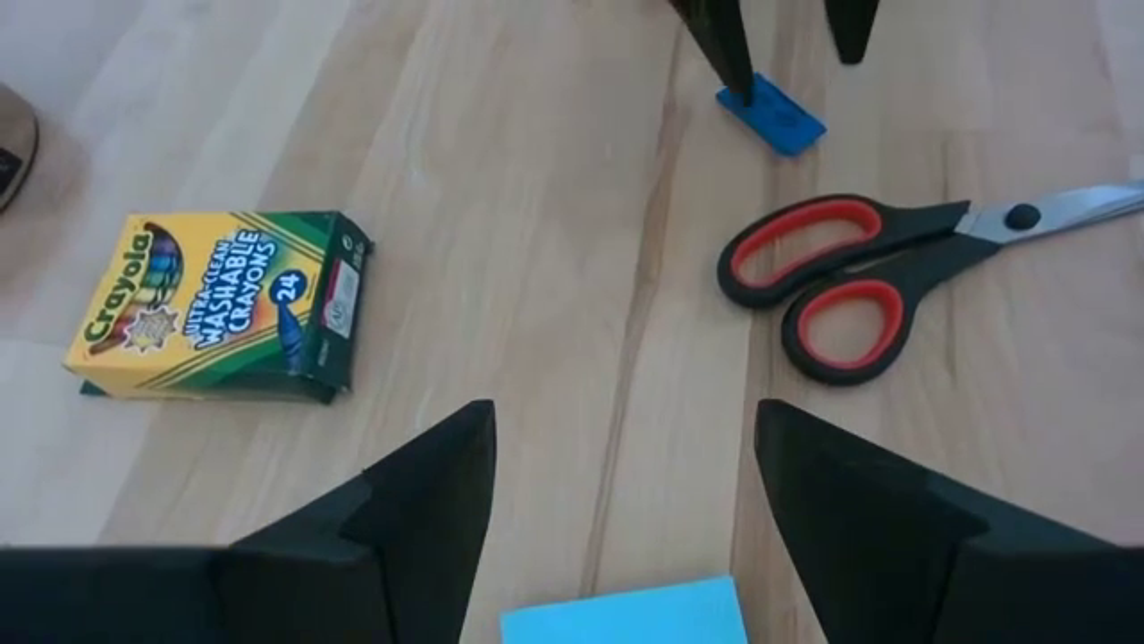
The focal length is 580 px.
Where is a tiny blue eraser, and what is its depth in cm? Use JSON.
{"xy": [776, 117], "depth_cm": 25.1}
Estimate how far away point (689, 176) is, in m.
0.25
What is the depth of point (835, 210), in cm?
22.9
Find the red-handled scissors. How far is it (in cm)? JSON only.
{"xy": [955, 233], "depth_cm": 22.1}
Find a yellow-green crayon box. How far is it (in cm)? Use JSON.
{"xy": [220, 321], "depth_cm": 22.1}
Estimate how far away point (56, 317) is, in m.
0.27
